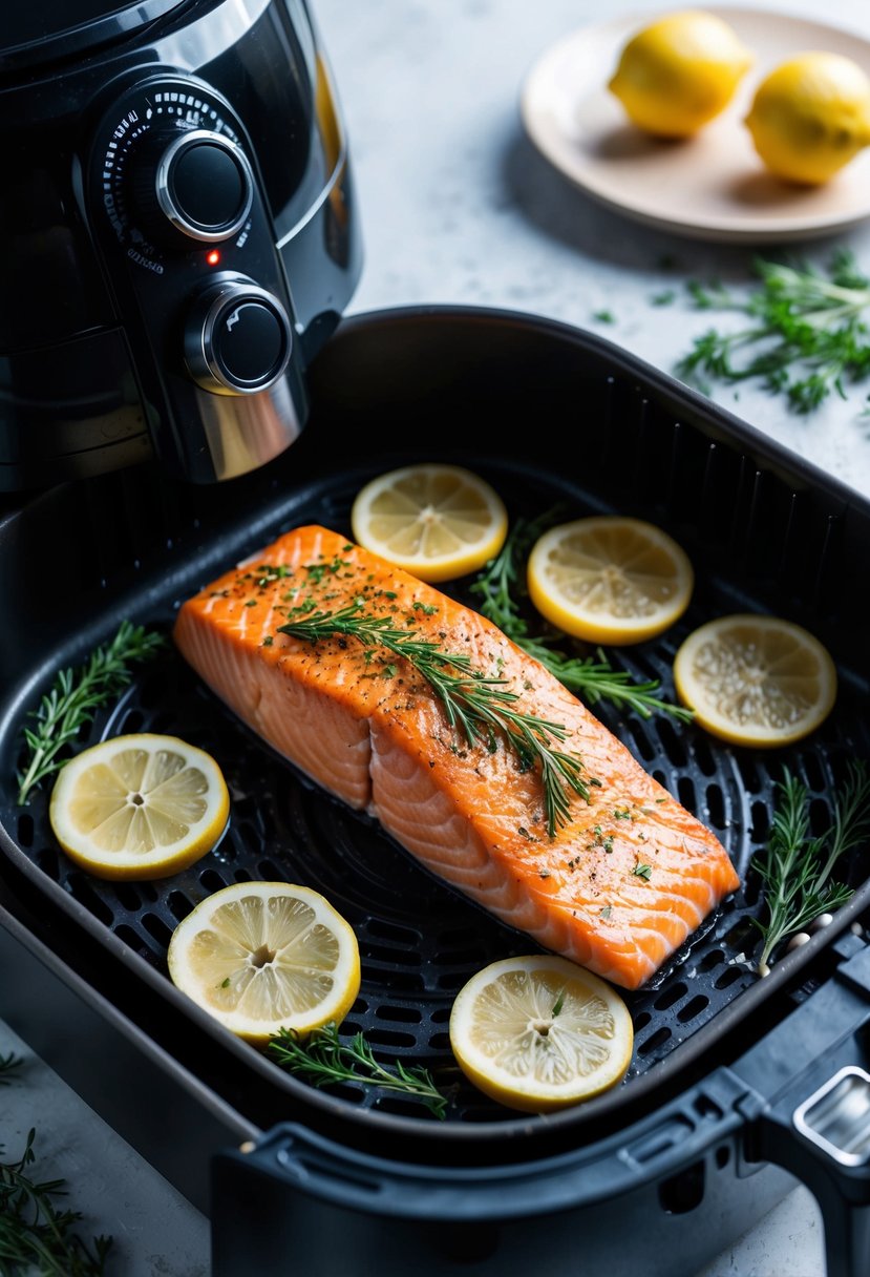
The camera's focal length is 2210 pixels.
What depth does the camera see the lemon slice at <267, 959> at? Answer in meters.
About 0.678 metres.
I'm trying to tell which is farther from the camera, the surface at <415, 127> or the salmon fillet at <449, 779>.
The surface at <415, 127>.
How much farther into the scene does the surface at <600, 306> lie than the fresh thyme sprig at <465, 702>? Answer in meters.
About 0.201 metres.
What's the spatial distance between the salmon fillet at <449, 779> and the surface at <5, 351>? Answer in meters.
About 0.193 metres.
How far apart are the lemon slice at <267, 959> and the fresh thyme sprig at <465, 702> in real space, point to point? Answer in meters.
About 0.107 metres.
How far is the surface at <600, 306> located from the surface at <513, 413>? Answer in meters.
About 0.113 metres.
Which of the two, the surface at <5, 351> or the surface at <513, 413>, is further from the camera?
The surface at <513, 413>.
